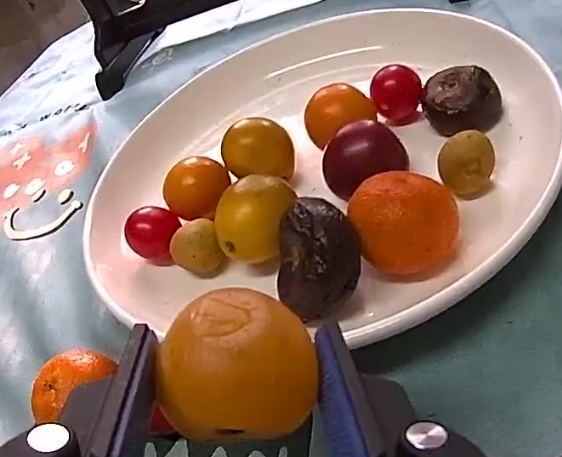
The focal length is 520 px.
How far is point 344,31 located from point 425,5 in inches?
3.95

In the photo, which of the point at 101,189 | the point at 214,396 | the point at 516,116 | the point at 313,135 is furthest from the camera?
the point at 101,189

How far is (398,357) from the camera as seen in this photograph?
0.193 meters

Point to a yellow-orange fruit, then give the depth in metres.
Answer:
[237, 368], 0.108 metres

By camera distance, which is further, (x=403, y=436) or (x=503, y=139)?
(x=503, y=139)

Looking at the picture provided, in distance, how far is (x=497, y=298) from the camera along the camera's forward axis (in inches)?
7.58

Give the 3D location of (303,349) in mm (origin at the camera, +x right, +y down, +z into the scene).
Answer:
(5, 27, 115)

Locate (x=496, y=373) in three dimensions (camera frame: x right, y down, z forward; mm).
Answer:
(78, 52, 171)

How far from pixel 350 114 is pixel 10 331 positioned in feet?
0.772

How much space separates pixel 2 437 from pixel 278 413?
20.3cm

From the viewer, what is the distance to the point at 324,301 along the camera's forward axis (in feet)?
0.632

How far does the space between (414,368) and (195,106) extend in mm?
234

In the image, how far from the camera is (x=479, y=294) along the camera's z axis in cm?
19.7

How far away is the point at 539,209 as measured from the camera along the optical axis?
17.2cm

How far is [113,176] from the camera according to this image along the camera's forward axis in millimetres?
305

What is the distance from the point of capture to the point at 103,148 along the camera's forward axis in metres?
0.393

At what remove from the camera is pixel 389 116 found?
276 millimetres

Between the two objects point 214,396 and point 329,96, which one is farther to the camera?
point 329,96
